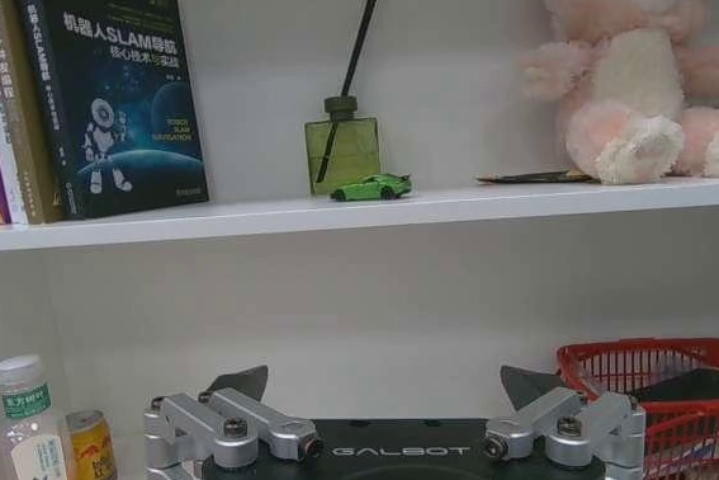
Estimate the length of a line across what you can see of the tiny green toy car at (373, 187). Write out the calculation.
Physical size ≈ 7.1 cm
Endpoints: (337, 188), (411, 186)
Size in the image = sqrt((411 - 337)^2 + (188 - 186)^2) = 74 px
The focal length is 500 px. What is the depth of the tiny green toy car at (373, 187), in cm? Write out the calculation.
Depth = focal length * physical size / size in the image = 500 * 7.1 / 74 = 48.0 cm
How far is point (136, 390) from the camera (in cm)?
74.0
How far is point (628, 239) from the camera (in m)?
0.660
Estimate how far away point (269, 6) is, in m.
0.620
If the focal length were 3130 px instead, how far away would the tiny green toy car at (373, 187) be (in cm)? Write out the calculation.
Depth = focal length * physical size / size in the image = 3130 * 7.1 / 74 = 300.3 cm
